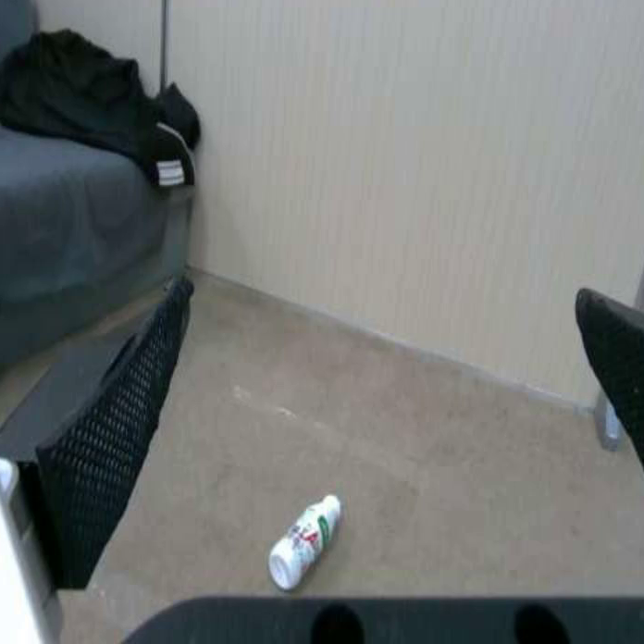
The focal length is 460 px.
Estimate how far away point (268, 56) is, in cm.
119.9
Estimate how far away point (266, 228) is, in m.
1.31
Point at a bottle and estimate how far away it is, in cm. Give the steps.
Pixel: (305, 543)
Edge pixels: (289, 528), (322, 553)
Span in pixels = √((322 − 289)² + (553 − 528)²) = 41 px
True span ≈ 5.6 cm
Distance from the camera = focal length × true span ÷ span in pixels = 460 × 5.6 ÷ 41 = 62.8 cm
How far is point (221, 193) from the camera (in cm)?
132.3
